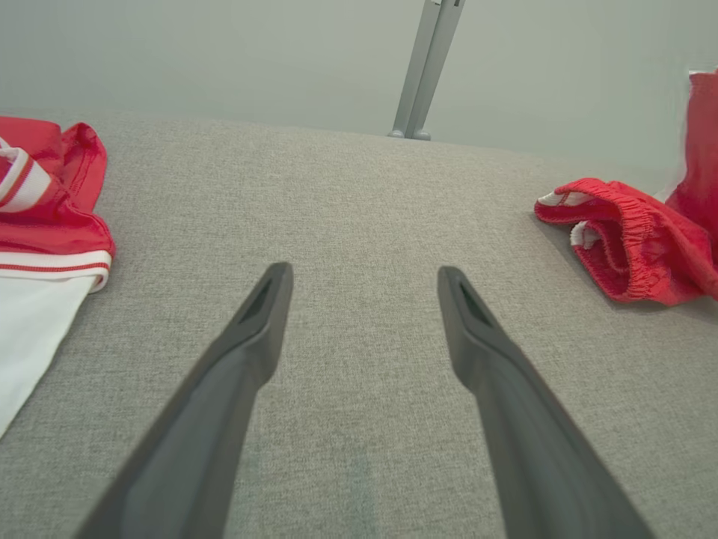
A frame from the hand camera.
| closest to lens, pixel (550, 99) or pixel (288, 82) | pixel (288, 82) |
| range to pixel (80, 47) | 44.8 cm |
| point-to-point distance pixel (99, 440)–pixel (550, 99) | 91.3 cm |
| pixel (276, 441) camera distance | 16.0 cm |
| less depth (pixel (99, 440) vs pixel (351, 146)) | pixel (99, 440) |
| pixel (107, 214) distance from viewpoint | 22.4 cm |
